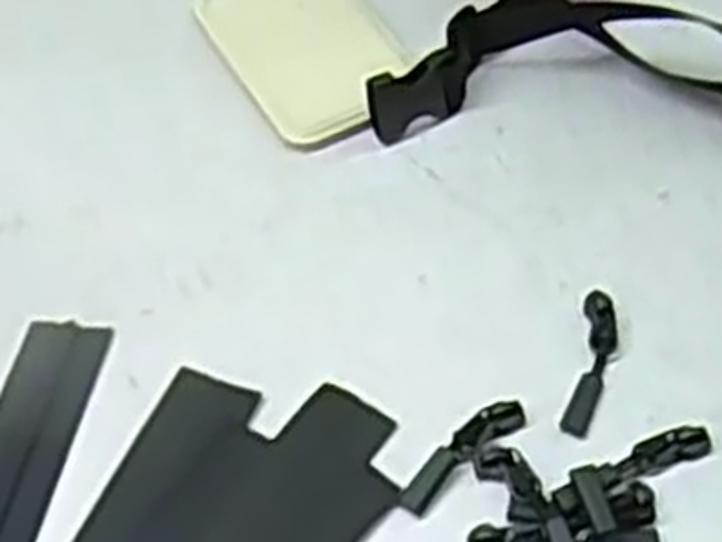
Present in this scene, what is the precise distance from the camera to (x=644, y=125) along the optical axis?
0.533 m

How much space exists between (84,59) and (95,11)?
3.3 cm

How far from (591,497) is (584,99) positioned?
191 millimetres

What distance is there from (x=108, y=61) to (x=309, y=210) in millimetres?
129

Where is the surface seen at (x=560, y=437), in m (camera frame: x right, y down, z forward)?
(0.069, 0.057, 0.446)

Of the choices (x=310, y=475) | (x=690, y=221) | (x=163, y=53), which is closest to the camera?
(x=310, y=475)

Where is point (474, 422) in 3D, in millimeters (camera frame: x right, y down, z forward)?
(39, 51, 445)

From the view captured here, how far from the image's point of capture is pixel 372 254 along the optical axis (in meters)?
0.499

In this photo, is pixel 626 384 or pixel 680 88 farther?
pixel 680 88

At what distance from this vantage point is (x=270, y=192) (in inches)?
20.38

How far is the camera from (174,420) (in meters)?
0.457

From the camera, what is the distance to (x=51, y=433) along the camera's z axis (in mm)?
459

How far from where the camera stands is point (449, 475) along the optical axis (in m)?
0.437

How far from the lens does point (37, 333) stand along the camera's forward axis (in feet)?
1.589

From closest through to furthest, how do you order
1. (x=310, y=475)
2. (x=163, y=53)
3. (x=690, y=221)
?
(x=310, y=475) < (x=690, y=221) < (x=163, y=53)

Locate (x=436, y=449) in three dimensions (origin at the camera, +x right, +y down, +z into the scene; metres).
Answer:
(0.026, 0.060, 0.439)

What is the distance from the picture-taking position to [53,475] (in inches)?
17.68

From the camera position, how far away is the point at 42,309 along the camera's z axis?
1.611ft

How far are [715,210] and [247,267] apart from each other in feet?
0.604

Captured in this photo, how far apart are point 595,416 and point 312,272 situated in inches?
4.71

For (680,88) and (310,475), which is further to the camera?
(680,88)

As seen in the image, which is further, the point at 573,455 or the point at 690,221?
the point at 690,221

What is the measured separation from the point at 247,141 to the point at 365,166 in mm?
50
